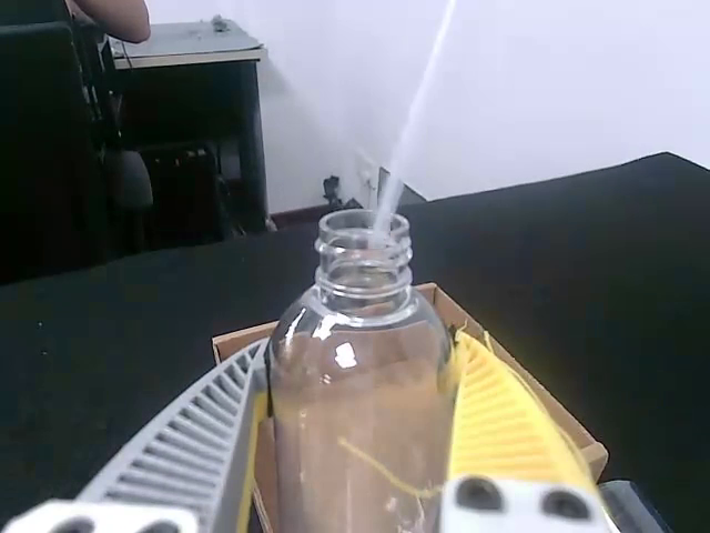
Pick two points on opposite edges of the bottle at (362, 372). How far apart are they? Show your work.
True span ≈ 3.8 cm
Endpoints: (270, 379), (443, 367)
Span in pixels = sqrt((443 - 270)^2 + (379 - 367)^2) = 173 px
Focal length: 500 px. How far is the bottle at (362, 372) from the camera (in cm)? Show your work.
Depth = focal length * true span / span in pixels = 500 * 3.8 / 173 = 11.0 cm
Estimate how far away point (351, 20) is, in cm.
141.4
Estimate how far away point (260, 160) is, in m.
1.779
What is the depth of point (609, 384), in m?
0.367
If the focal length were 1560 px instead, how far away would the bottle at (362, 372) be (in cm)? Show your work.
Depth = focal length * true span / span in pixels = 1560 * 3.8 / 173 = 34.3 cm
